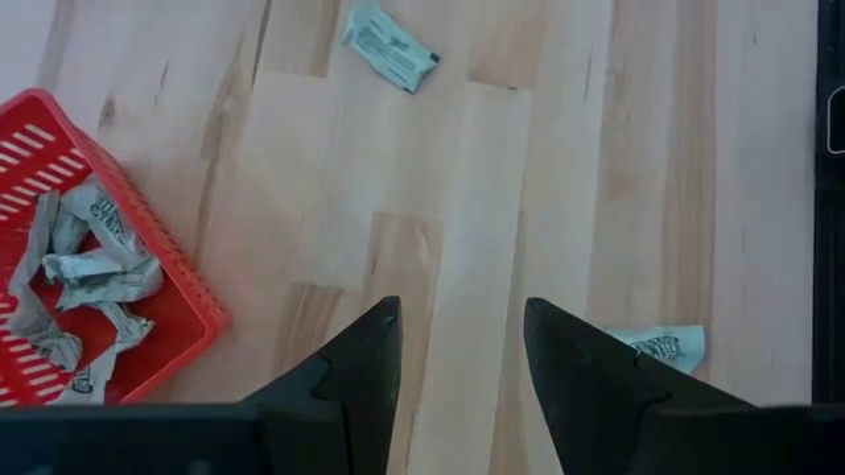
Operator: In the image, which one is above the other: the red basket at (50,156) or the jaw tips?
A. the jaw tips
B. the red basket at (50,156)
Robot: B
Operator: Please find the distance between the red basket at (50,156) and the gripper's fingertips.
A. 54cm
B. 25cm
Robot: B
